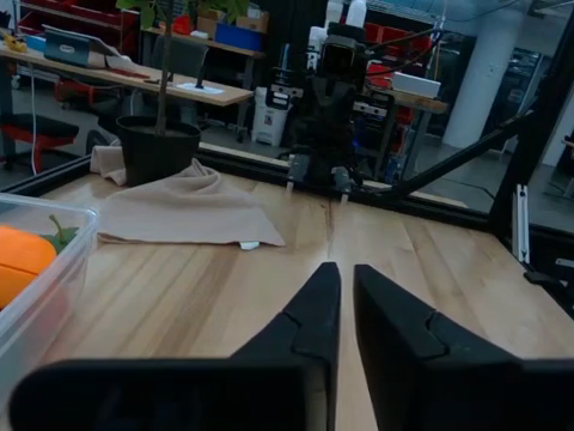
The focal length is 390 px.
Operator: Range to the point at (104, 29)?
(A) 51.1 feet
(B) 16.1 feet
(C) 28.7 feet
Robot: B
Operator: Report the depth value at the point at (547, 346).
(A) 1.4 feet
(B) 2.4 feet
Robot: A
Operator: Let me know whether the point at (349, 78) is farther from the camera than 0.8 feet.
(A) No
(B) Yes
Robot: B
